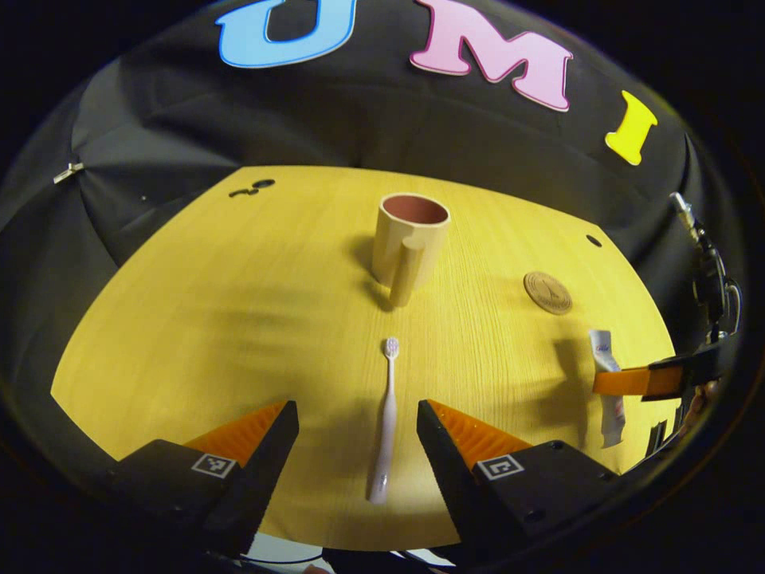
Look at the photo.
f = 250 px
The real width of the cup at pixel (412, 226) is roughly 7 centimetres.
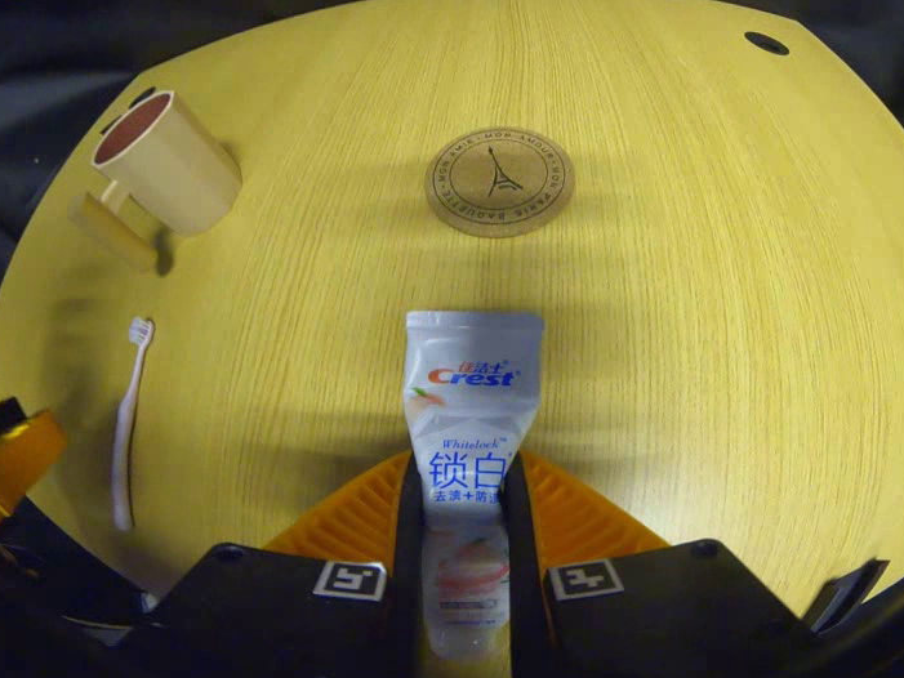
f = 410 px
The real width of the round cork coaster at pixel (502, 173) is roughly 9 centimetres.
